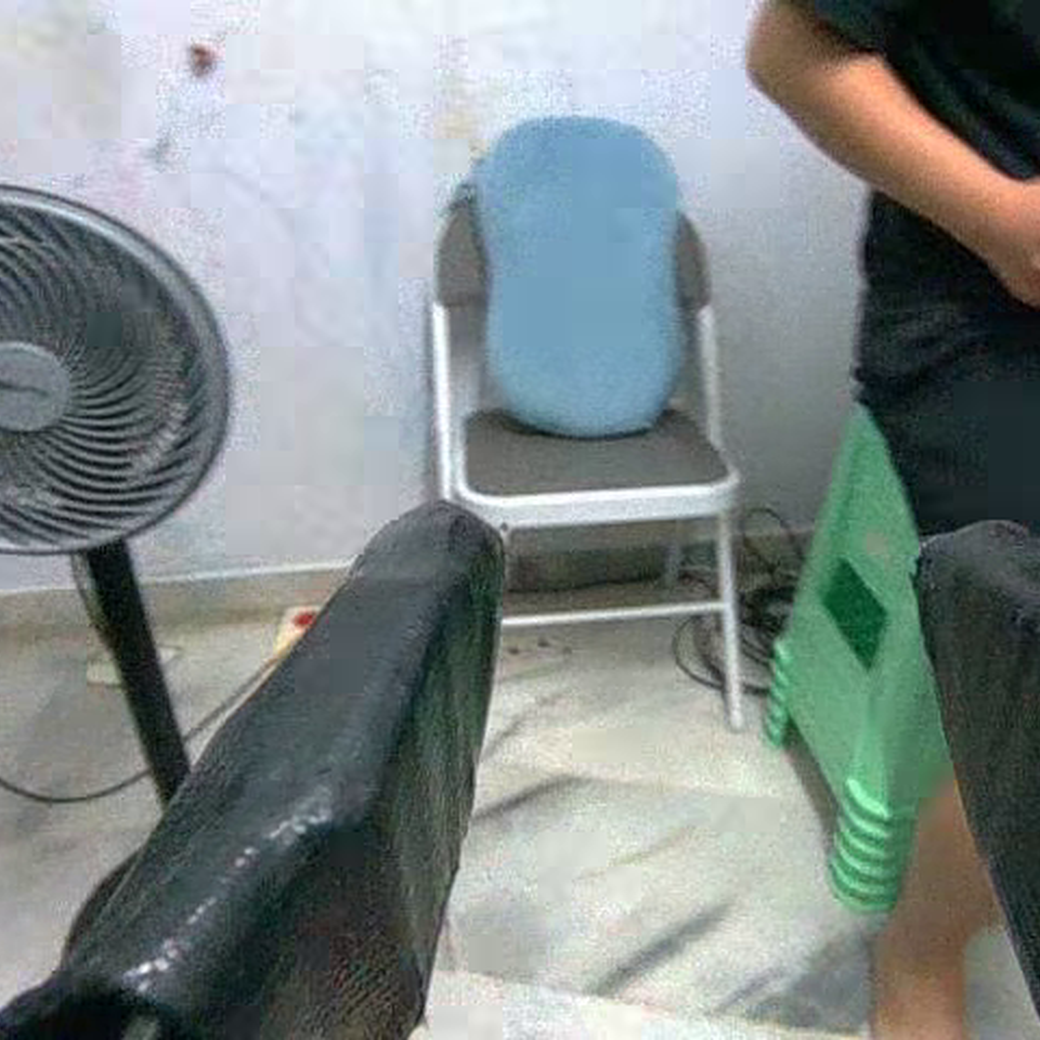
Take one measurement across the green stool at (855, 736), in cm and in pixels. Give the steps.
Physical size ≈ 45.8 cm
Edge pixels: (823, 503), (880, 910)
Size in the image = √((880 − 823)² + (910 − 503)²) = 411 px
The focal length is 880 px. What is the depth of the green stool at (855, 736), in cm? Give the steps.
Depth = focal length × physical size / size in the image = 880 × 45.8 / 411 = 98.1 cm
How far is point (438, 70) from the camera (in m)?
1.16
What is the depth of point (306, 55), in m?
1.13
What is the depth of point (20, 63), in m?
1.07
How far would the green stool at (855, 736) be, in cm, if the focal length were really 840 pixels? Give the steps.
Depth = focal length × physical size / size in the image = 840 × 45.8 / 411 = 93.6 cm
